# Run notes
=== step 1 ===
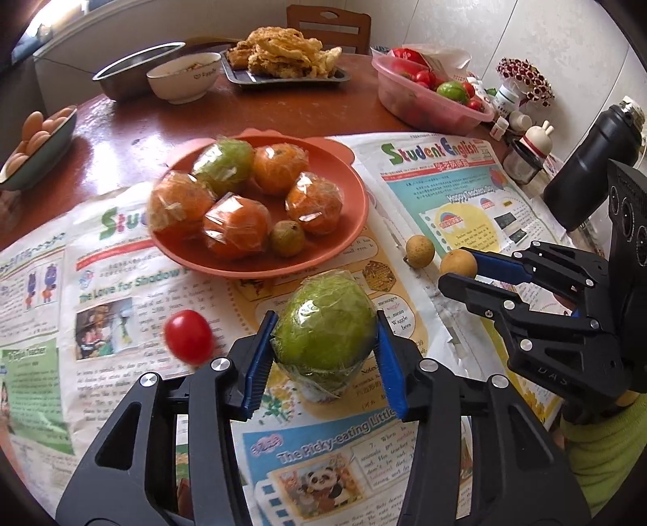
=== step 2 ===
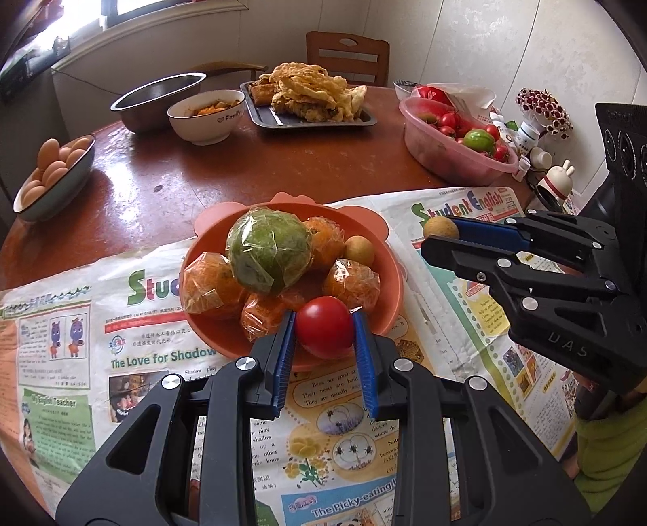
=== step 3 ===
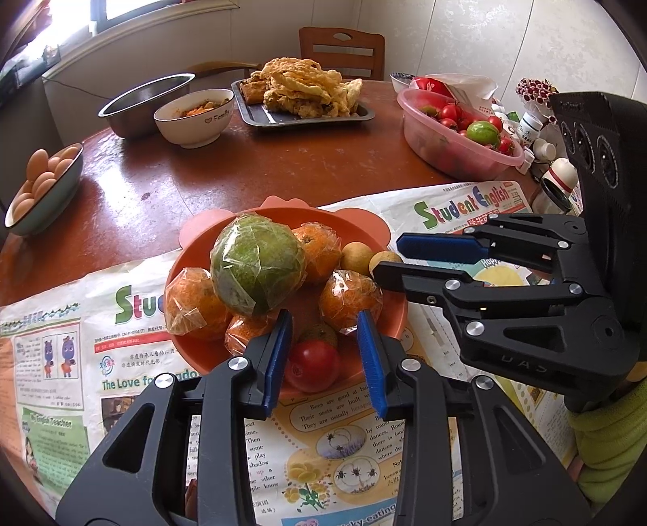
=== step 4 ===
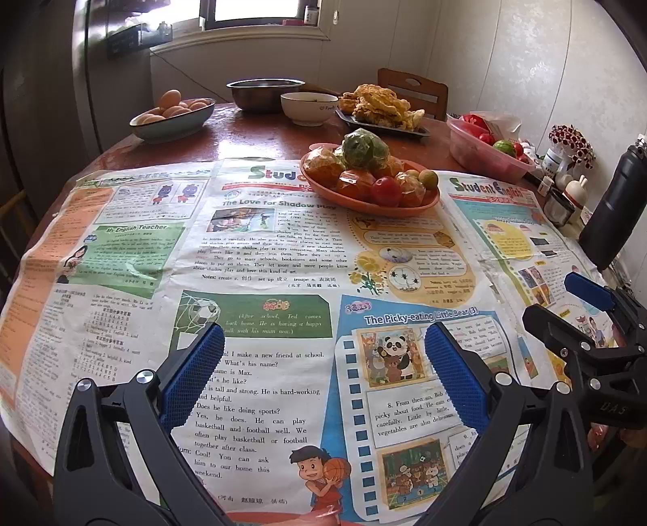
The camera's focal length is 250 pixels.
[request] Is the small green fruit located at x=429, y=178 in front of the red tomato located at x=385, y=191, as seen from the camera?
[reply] Nope
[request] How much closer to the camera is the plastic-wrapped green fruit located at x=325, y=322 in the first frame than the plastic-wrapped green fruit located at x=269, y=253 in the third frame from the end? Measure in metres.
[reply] 0.027
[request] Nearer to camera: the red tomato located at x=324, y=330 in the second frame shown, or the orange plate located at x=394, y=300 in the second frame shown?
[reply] red tomato
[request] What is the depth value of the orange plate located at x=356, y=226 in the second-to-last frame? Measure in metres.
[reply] 0.184
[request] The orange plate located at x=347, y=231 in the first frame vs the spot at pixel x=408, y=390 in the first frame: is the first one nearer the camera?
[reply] Nope
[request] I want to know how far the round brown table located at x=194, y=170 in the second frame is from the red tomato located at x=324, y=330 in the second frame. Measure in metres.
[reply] 0.262
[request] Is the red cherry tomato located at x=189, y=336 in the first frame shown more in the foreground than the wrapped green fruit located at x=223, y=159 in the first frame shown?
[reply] Yep
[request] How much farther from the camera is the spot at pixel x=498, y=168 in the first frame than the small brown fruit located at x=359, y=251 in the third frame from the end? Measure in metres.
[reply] 0.123
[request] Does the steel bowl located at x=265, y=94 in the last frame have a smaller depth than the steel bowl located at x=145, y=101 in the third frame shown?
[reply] Nope
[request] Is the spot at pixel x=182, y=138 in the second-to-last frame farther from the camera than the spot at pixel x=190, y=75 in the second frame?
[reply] Nope
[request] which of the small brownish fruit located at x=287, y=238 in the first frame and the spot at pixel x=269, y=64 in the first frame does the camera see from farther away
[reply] spot at pixel x=269, y=64 in the first frame
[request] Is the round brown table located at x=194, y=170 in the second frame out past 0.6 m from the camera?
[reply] Nope
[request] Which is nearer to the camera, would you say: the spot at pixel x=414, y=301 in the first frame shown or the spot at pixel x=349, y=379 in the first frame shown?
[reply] spot at pixel x=349, y=379 in the first frame shown
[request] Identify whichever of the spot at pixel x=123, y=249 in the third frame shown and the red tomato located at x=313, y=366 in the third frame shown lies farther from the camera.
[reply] spot at pixel x=123, y=249 in the third frame shown
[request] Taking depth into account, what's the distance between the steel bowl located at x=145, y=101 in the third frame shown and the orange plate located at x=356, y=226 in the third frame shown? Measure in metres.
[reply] 0.346
